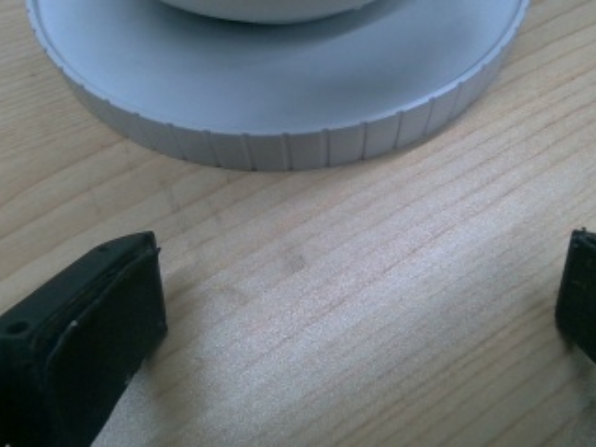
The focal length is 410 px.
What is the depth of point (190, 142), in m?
0.12
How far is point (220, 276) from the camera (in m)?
0.11
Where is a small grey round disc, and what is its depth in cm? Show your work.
Position in the image: (317, 94)
Endpoints: (69, 84), (488, 84)
Apparent size = 488 - 69 = 419 px
True size ≈ 12.9 cm
Distance = focal length × true size / apparent size = 410 × 12.9 / 419 = 12.6 cm
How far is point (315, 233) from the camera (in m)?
0.12
